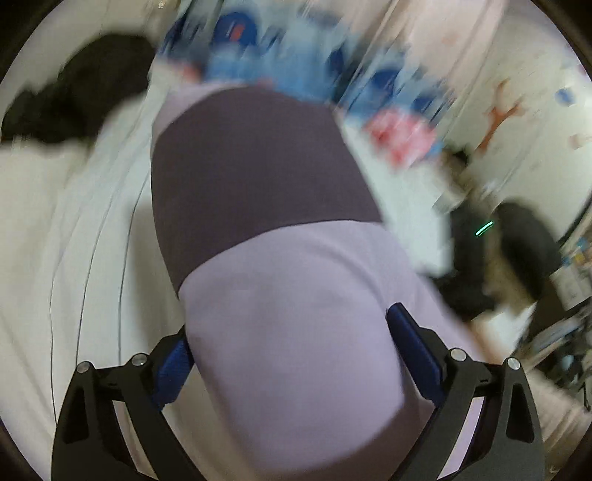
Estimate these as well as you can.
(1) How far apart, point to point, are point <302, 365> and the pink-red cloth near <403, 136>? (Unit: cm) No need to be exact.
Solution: 101 cm
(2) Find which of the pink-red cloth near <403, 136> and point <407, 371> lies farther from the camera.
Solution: the pink-red cloth near <403, 136>
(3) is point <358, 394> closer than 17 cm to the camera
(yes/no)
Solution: yes
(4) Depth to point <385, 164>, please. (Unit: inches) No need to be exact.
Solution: 29 in
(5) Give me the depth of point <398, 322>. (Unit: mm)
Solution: 94 mm
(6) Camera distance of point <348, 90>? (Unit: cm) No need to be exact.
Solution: 86 cm
